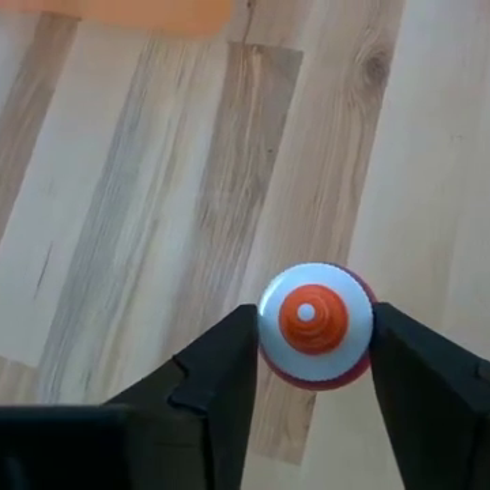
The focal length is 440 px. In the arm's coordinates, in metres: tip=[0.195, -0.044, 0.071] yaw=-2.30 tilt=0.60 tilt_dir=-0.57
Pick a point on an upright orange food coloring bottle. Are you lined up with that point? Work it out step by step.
Upright orange food coloring bottle: at (312, 327)
Where the gripper would land, going straight down: (317, 326)
Offset right in the image ≈ -0.001 m
Offset up in the image ≈ -0.001 m
Image right, in the arm's axes = (cos(yaw), sin(yaw)) = (cos(-2.30), sin(-2.30)) = (-0.666, -0.746)
Image up, in the arm's axes = (-sin(yaw), cos(yaw)) = (0.746, -0.666)
Move = offset right · image right + offset up · image up = -0.001 · (-0.666, -0.746) + (-0.001) · (0.746, -0.666) = (0.000, 0.001) m
New position = tip + move = (0.195, -0.044) + (0.000, 0.001) = (0.195, -0.043) m
Distance to move = √(0.000² + 0.001²) = 0.001 m
Lined up (within 0.02 m)? 0.001 < 0.02, so yes
